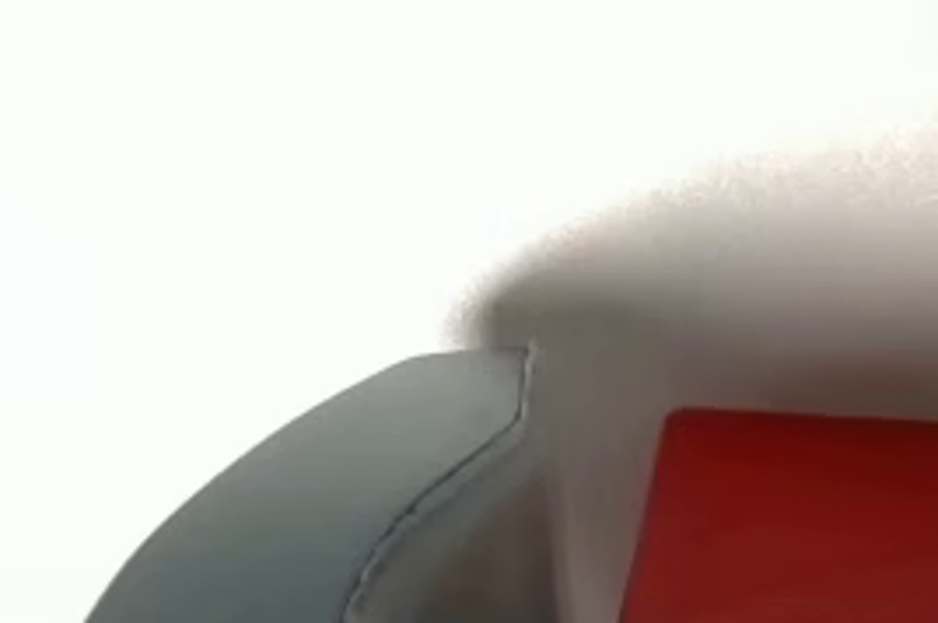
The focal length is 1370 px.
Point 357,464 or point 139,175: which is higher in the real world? point 357,464
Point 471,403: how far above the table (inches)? 1.3
